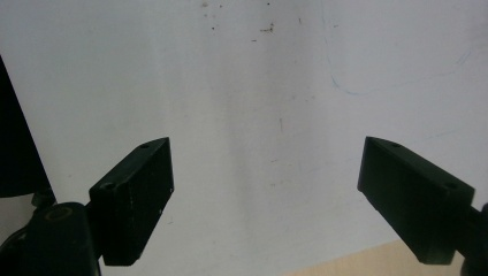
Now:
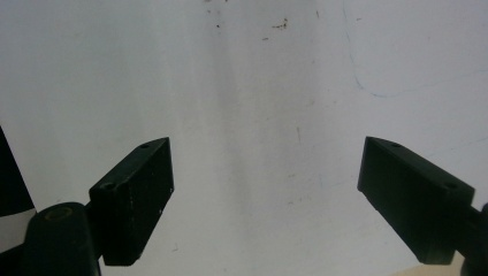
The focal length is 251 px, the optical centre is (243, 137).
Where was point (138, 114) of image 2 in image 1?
[141, 103]
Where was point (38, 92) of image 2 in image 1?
[55, 81]
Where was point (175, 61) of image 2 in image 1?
[175, 57]
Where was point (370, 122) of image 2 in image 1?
[344, 116]
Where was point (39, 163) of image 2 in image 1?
[54, 143]
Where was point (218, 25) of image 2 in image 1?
[213, 28]
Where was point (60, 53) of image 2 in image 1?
[75, 47]
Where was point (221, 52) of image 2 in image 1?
[215, 51]
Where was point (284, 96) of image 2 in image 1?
[269, 90]
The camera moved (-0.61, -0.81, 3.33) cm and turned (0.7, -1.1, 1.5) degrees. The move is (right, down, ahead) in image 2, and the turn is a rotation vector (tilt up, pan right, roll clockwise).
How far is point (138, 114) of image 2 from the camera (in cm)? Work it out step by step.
Match in image 1: (141, 103)
Lens distortion: small
Corrected for the turn = (141, 103) rotated by (-0.7, 1.1, -1.5) degrees = (146, 109)
Parallax in x = 146 − 138 = 8 px, too small to triangulate
Depth ≈ 20.7 cm
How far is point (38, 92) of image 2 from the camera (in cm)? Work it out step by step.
Match in image 1: (55, 81)
Lens distortion: small
Corrected for the turn = (55, 81) rotated by (-0.7, 1.1, -1.5) degrees = (62, 90)
Parallax in x = 62 − 38 = 24 px
Pixels from centre = 62 − 243 = -181 px
Depth = (focal length × move right − pixels from centre × move ahead) / parallax = (251 × (-0.61) − (-181) × 3.33) / 24 = (-153.11 − (-602.73)) / 24 = 449.62 / 24 = 18.7 cm
